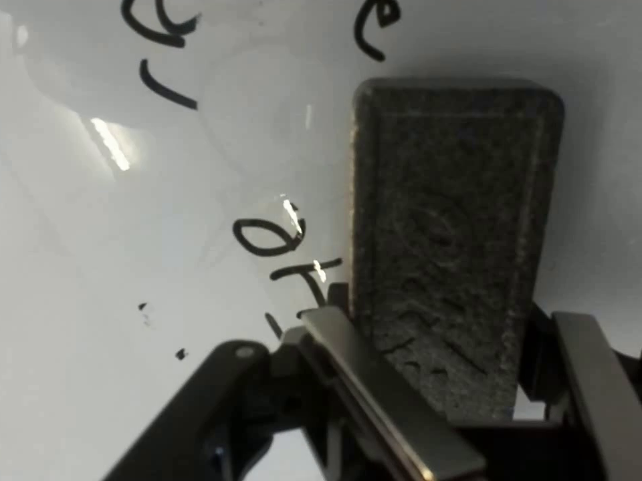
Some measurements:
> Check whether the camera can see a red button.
nope
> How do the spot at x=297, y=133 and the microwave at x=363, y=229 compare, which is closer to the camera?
This image doesn't seem to have a microwave in it.
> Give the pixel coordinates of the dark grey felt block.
x=450, y=194
